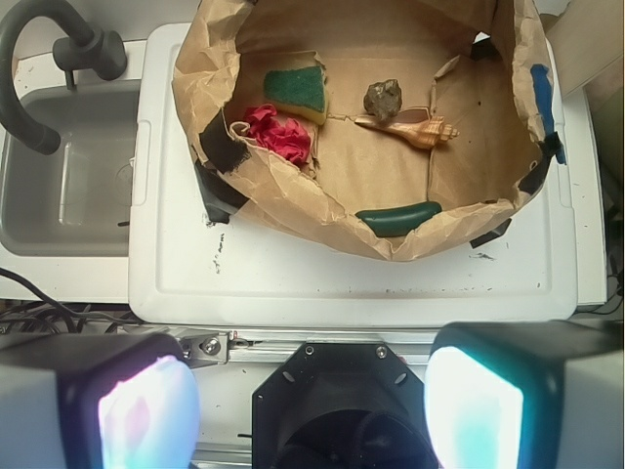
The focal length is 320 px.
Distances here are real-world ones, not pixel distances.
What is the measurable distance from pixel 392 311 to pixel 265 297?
112 mm

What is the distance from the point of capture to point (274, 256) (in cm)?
28.9

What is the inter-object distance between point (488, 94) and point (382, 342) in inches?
9.71

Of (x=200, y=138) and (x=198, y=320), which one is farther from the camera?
(x=198, y=320)

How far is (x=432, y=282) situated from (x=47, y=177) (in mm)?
447

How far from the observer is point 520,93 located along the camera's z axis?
18.0 cm

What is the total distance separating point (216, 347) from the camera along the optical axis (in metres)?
0.279

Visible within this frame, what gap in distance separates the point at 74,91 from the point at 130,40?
0.270ft

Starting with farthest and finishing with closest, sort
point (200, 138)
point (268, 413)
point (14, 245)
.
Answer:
point (14, 245) > point (268, 413) > point (200, 138)

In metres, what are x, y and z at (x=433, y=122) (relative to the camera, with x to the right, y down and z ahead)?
(0.112, -0.096, 0.261)

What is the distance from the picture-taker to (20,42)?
0.329 metres

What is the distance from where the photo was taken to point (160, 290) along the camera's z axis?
0.289 metres

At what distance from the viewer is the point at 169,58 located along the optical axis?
0.308 metres

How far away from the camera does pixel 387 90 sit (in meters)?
0.258

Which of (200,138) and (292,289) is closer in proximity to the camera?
(200,138)

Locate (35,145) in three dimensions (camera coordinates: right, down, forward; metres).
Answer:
(-0.211, -0.076, 0.243)

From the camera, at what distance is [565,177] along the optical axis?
0.288 metres

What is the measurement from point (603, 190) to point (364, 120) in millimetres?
247

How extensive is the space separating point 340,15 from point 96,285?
0.348m

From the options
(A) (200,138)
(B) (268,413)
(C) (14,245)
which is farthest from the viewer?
(C) (14,245)

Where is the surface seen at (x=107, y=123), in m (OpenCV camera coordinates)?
(-0.229, -0.140, 0.377)

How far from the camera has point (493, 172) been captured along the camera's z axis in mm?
279
